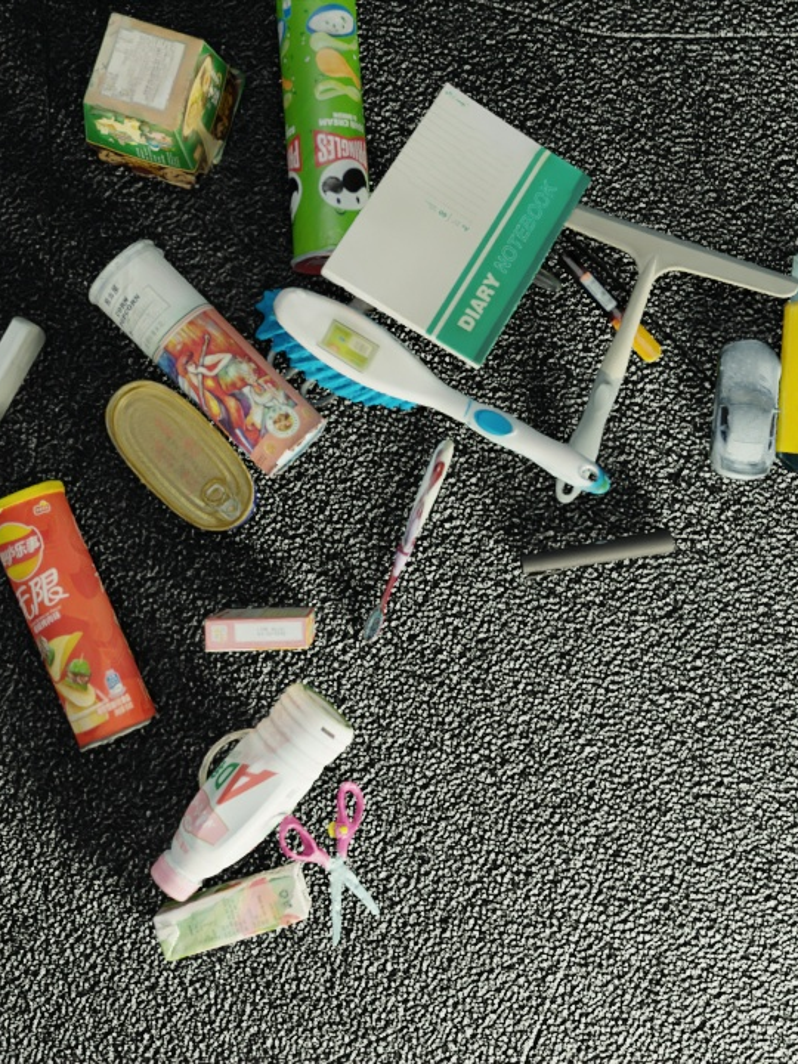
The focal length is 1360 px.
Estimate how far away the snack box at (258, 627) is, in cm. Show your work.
Edges: (203, 630), (314, 627)
True size across the line of sight ≈ 8.9 cm
Apparent size = sqrt((314 - 203)^2 + (630 - 627)^2) = 111 px
Depth = focal length * true size / apparent size = 1360 * 8.9 / 111 = 109.0 cm
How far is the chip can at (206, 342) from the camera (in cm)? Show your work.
Edges: (110, 261), (302, 453)
True size across the line of sight ≈ 22.6 cm
Apparent size = sqrt((302 - 110)^2 + (453 - 261)^2) = 272 px
Depth = focal length * true size / apparent size = 1360 * 22.6 / 272 = 113.0 cm
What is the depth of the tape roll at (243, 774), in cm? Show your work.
Edges: (200, 773), (305, 773)
True size across the line of sight ≈ 8.9 cm
Apparent size = 305 - 200 = 105 px
Depth = focal length * true size / apparent size = 1360 * 8.9 / 105 = 115.3 cm
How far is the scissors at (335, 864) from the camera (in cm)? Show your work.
Edges: (277, 826), (341, 938)
True size across the line of sight ≈ 10.6 cm
Apparent size = sqrt((341 - 277)^2 + (938 - 826)^2) = 129 px
Depth = focal length * true size / apparent size = 1360 * 10.6 / 129 = 111.8 cm
